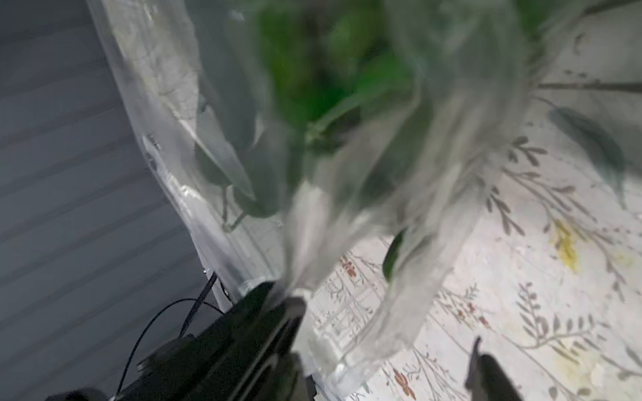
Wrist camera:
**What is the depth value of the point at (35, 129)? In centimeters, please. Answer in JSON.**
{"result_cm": 62.8}

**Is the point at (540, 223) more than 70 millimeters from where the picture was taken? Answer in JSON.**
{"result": true}

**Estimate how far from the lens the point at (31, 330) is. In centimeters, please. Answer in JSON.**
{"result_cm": 73.1}

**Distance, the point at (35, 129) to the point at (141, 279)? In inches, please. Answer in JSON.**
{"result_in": 10.6}

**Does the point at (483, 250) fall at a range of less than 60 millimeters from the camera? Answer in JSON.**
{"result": false}

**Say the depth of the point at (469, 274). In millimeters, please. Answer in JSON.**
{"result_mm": 170}

